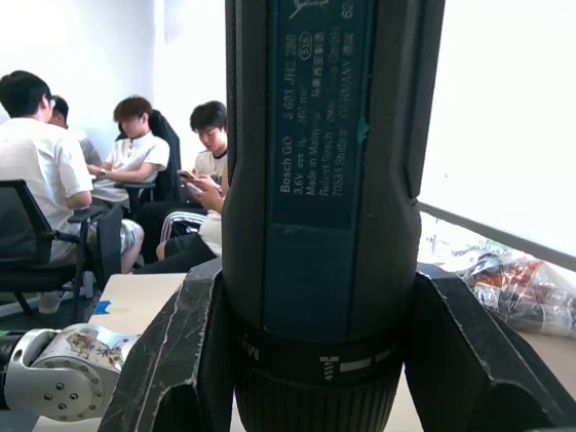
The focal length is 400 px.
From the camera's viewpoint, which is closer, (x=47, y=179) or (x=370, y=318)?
(x=370, y=318)

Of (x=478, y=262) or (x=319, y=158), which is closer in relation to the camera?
(x=319, y=158)

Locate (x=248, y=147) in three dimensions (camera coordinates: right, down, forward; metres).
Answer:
(-0.006, -0.011, 0.064)

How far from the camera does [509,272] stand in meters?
0.606

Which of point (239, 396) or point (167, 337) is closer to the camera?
point (167, 337)

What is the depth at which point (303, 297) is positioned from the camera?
0.220 ft

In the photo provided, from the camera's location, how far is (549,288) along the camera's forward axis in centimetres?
56.5

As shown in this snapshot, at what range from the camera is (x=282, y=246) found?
6.6 centimetres

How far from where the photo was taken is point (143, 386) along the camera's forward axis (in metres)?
0.057

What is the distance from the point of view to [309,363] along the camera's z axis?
7.1 centimetres

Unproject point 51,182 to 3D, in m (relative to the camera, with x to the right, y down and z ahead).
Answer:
(-0.855, -0.122, 1.457)

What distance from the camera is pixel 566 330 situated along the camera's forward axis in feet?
1.706

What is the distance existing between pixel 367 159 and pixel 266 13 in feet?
0.085

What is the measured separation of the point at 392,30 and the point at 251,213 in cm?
3.4

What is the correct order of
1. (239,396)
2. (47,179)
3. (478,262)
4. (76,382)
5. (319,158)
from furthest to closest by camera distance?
(47,179) → (478,262) → (76,382) → (239,396) → (319,158)

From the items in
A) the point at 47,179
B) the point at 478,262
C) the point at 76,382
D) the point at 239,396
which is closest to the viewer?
the point at 239,396

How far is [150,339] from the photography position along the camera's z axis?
0.063m

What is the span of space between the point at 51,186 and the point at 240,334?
1.623 m

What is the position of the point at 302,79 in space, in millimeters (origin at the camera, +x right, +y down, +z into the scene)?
(2, -20, 60)

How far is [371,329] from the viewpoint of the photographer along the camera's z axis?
0.229 feet

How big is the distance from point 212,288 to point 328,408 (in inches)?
1.22
